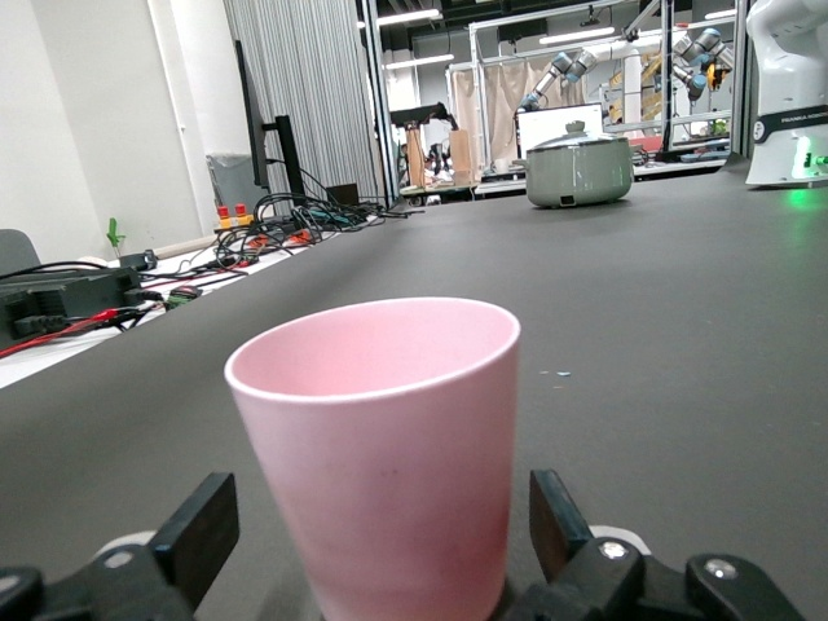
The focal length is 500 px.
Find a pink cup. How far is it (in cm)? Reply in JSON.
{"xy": [375, 404], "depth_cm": 9.7}
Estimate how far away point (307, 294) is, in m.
0.596
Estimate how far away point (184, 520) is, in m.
0.124
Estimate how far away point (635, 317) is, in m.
0.364
